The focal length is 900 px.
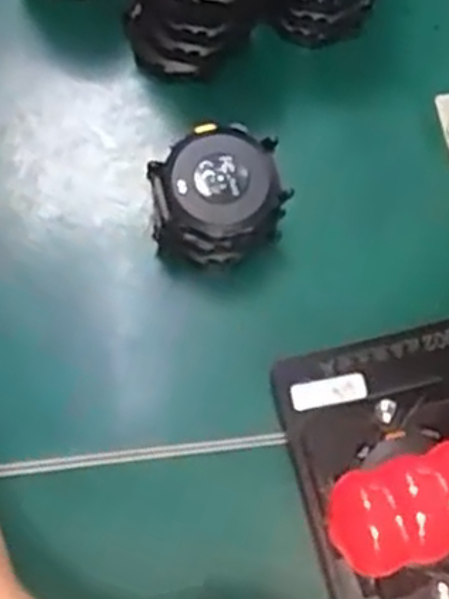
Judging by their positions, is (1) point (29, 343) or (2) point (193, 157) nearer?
(2) point (193, 157)

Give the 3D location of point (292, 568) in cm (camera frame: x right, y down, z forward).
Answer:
(2.8, 11.1, 37.4)

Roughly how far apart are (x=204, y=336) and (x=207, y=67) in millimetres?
125

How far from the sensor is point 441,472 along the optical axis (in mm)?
174

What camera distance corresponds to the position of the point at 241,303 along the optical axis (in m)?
0.408

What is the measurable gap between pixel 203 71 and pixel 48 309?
0.433 feet

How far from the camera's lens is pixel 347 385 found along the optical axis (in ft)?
1.202

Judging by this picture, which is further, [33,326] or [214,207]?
[33,326]

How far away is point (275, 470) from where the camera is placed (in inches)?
14.96

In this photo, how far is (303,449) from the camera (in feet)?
1.157

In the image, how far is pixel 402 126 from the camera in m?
0.426

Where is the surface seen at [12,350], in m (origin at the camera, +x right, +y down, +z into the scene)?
(-0.098, 0.023, 0.413)

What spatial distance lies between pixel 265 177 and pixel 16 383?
0.491 feet

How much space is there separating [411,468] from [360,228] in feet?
0.825

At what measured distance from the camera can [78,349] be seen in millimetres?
410

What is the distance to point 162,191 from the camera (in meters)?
0.372

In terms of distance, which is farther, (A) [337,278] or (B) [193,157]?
(A) [337,278]

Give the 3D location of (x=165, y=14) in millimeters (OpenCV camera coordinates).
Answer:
(-26, -124, 391)

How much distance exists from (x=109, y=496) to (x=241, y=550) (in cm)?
6.1

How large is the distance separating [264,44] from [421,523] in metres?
0.309

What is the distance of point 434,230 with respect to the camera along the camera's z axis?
414mm
